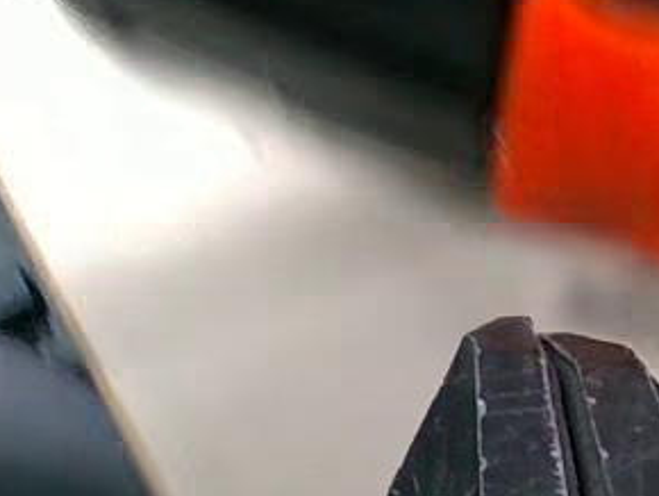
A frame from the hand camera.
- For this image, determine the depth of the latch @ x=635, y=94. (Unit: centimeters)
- Roughly 10.3 centimeters
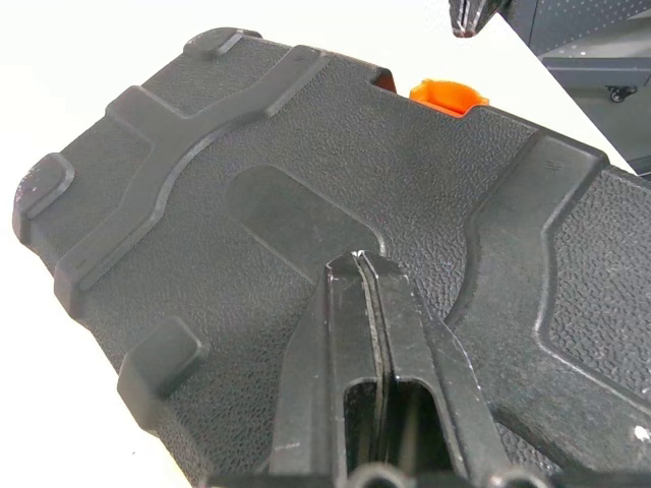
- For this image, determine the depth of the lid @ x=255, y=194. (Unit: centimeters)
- Roughly 14.0 centimeters
